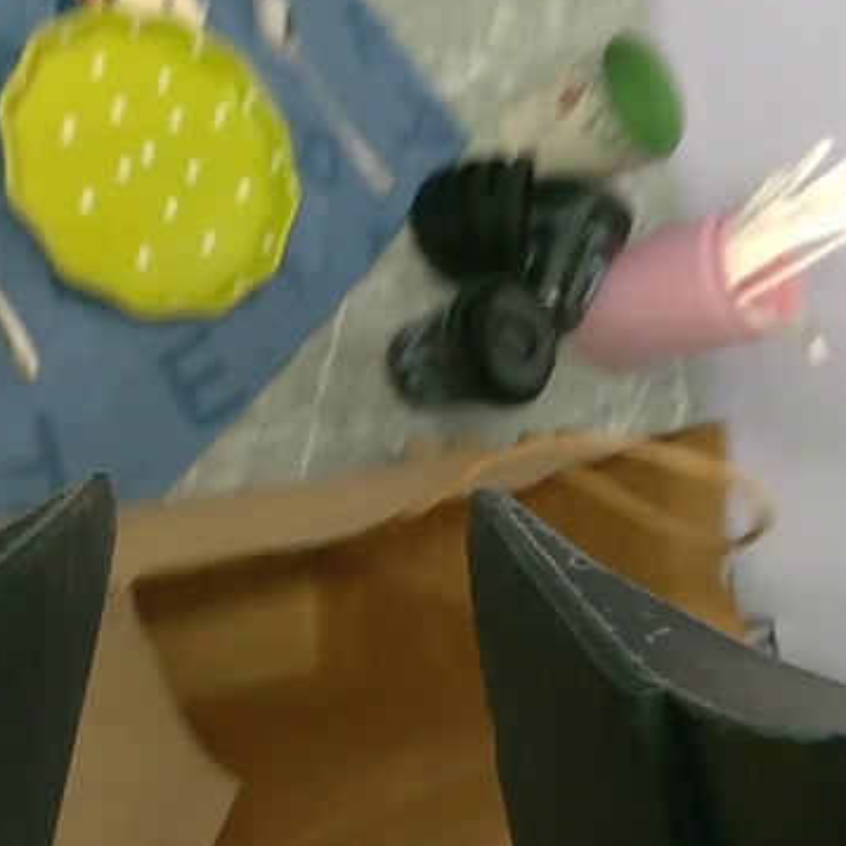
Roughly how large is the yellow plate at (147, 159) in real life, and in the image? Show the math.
True size ≈ 19.8 cm
Opposite edges: (50, 22), (243, 296)
Size in the image = √((243 − 50)² + (296 − 22)²) = 335 px
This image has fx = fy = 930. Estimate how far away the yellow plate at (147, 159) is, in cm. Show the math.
Distance = focal length × true size / size in the image = 930 × 19.8 / 335 = 55.0 cm
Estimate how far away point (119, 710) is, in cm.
21.5
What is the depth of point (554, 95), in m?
0.730
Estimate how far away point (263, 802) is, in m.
0.309
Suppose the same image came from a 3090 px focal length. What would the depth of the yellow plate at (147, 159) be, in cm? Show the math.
Distance = focal length × true size / size in the image = 3090 × 19.8 / 335 = 182.6 cm
